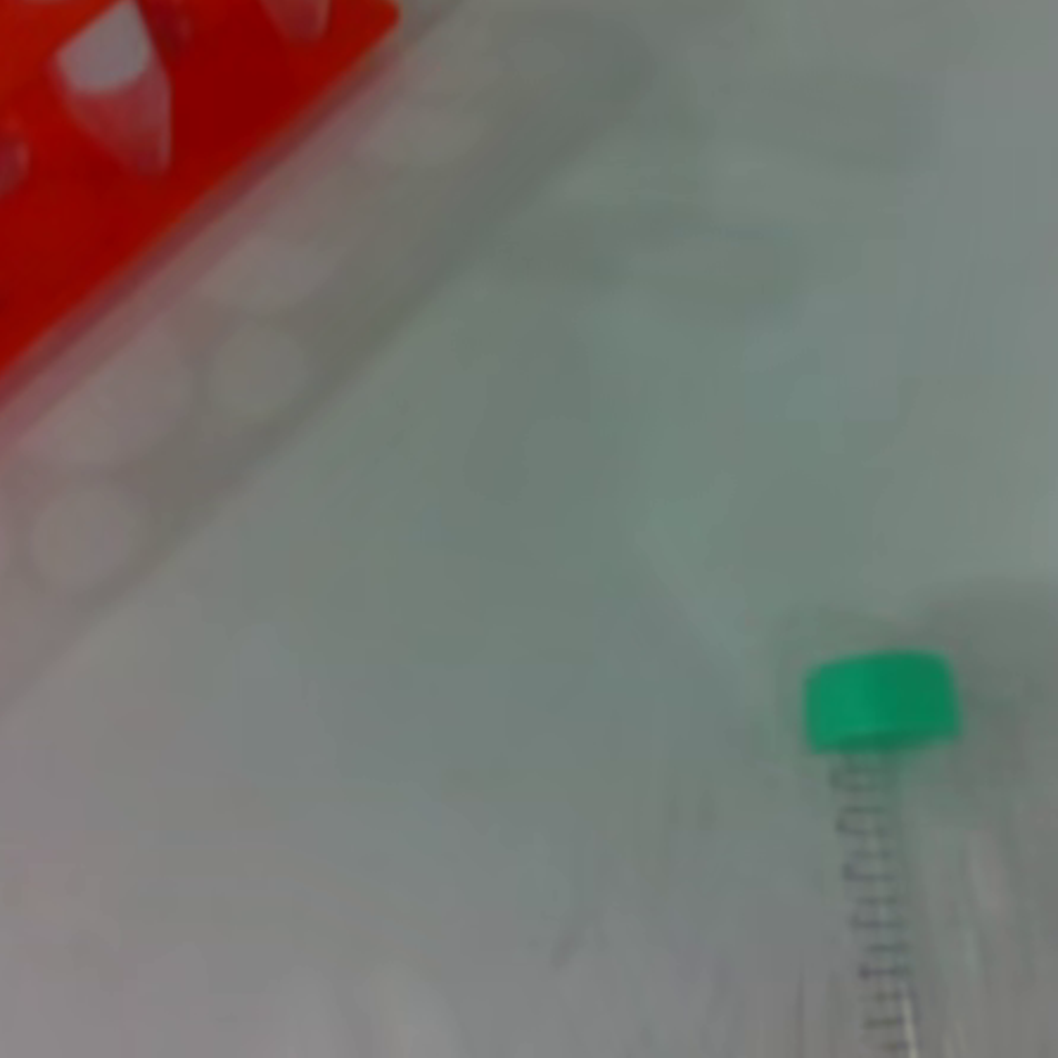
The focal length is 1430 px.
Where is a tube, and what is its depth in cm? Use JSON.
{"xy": [883, 705], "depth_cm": 23.3}
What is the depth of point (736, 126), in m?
0.290
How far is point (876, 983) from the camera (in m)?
0.223
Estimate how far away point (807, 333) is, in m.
0.270
